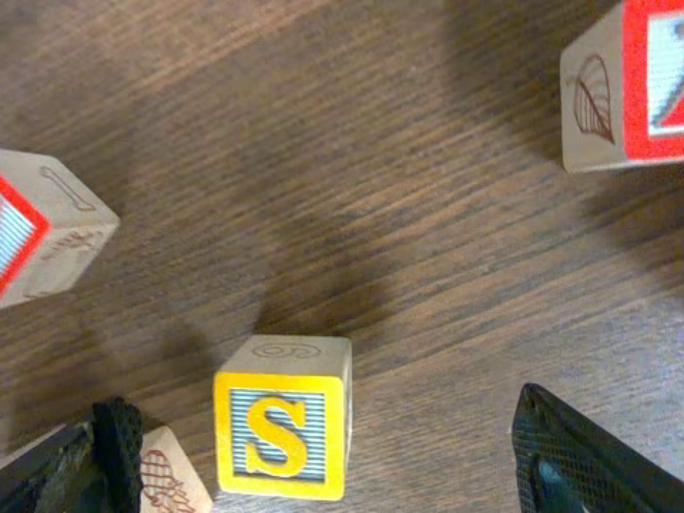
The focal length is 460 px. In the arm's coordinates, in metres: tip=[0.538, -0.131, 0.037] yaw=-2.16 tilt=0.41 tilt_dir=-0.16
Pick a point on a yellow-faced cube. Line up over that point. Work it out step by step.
Yellow-faced cube: at (284, 379)
Where the gripper would land: (312, 407)
Error right in the image ≈ -0.006 m
Error up in the image ≈ 0.006 m
Image right, in the arm's axes = (cos(yaw), sin(yaw)) = (cos(-2.16), sin(-2.16)) = (-0.556, -0.831)
Image up, in the arm's axes = (-sin(yaw), cos(yaw)) = (0.831, -0.556)
Move = error right · image right + error up · image up = -0.006 · (-0.556, -0.831) + 0.006 · (0.831, -0.556) = (0.008, 0.002) m
Target = tip + move = (0.538, -0.131) + (0.008, 0.002) = (0.546, -0.129) m
Distance to move = √(0.008² + 0.002²) = 0.008 m
Lined up before the move (within 0.02 m)? 0.008 < 0.02, so yes
